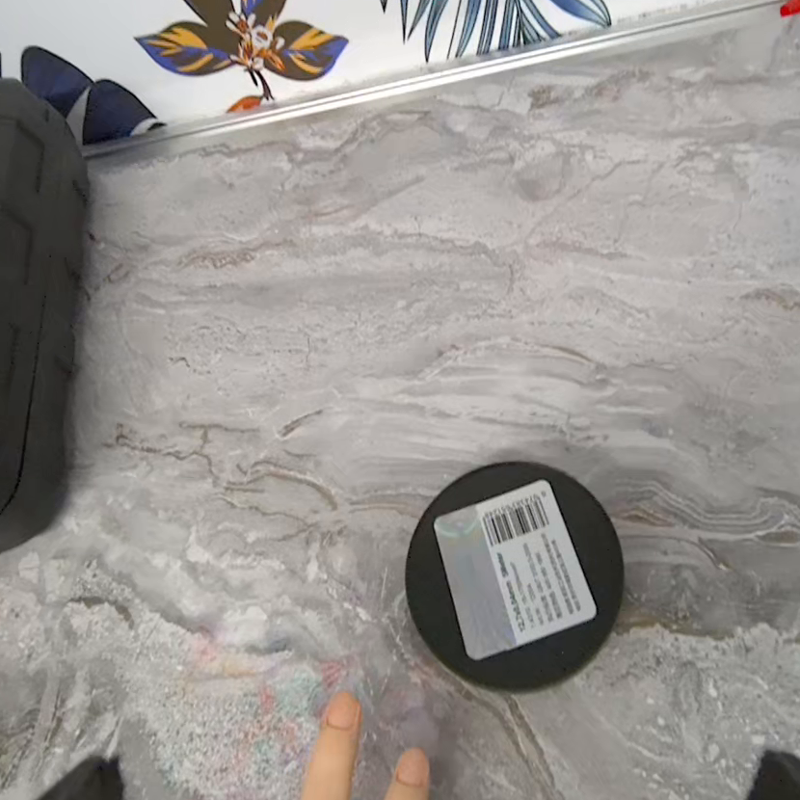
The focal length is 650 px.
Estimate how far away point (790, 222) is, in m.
0.322
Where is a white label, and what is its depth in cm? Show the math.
Pixel: (506, 548)
Edge pixels: (485, 500), (535, 640)
Size in pixels = √((535 − 485)² + (640 − 500)²) = 149 px
Physical size ≈ 5.4 cm
Depth = focal length × physical size / size in pixels = 650 × 5.4 / 149 = 23.6 cm
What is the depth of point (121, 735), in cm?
27.0
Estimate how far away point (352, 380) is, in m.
0.329
